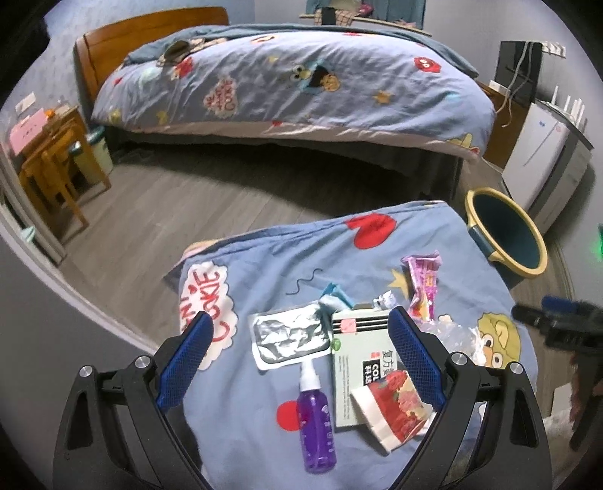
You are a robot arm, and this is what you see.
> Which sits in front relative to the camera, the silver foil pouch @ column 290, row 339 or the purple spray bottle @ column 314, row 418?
the purple spray bottle
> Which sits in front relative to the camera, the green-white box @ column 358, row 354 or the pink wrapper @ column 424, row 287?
the green-white box
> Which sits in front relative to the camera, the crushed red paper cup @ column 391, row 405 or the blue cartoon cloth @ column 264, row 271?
the crushed red paper cup
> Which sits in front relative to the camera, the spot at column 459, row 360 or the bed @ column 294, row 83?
the spot at column 459, row 360
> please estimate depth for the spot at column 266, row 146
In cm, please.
96.9 cm
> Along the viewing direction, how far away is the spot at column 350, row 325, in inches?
9.0 in
